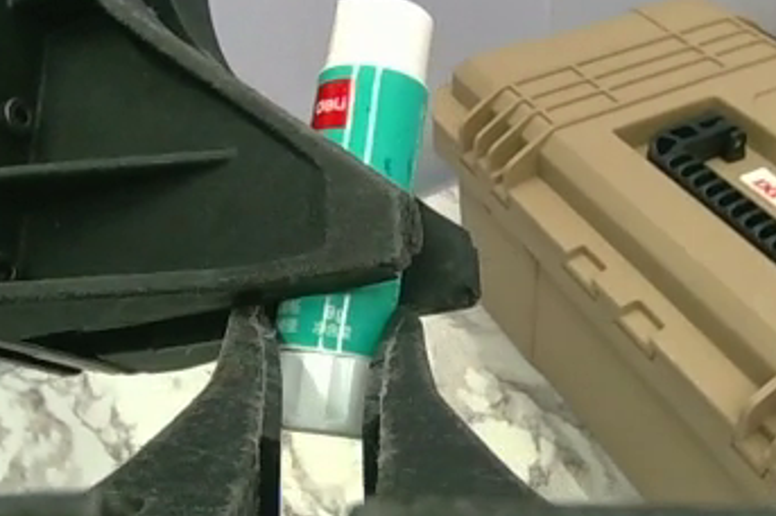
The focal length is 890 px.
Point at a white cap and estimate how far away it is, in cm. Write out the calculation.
Location: (385, 32)
Edges: (334, 26), (430, 42)
Size in the image = √((430 − 334)² + (42 − 26)²) = 97 px
Actual size ≈ 1.7 cm
Depth = focal length × actual size / size in the image = 890 × 1.7 / 97 = 15.6 cm
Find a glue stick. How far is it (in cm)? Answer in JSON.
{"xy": [369, 102], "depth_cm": 14.5}
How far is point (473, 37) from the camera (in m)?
0.828
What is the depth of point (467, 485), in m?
0.080
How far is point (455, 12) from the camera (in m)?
0.802
